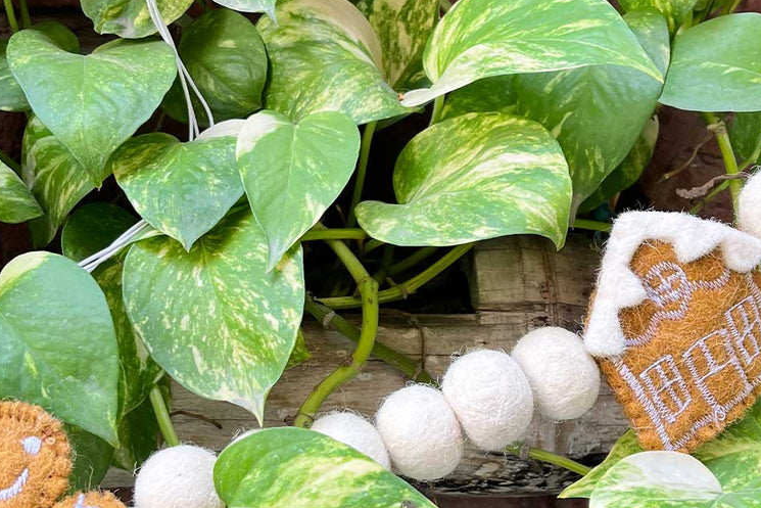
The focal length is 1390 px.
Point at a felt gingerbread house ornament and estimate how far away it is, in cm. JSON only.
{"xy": [683, 326], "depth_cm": 35.8}
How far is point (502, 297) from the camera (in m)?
0.42
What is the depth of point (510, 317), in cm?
41.5
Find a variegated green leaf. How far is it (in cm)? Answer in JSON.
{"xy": [524, 36], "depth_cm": 34.8}
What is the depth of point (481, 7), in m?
0.36
